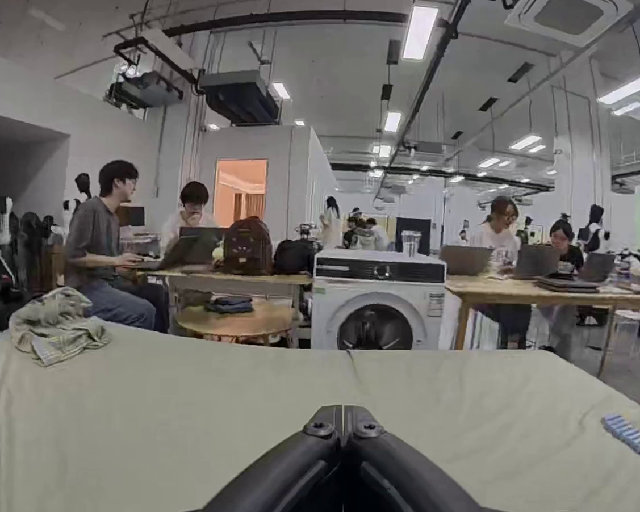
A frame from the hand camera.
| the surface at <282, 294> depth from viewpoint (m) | 1.6 |
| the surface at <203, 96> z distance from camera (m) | 6.0 |
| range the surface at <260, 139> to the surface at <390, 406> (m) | 6.3 |
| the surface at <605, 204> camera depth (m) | 4.6 |
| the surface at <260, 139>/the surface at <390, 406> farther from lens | surface at <260, 139> |
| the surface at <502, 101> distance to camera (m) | 6.9 |
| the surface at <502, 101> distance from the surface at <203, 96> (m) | 7.2 |
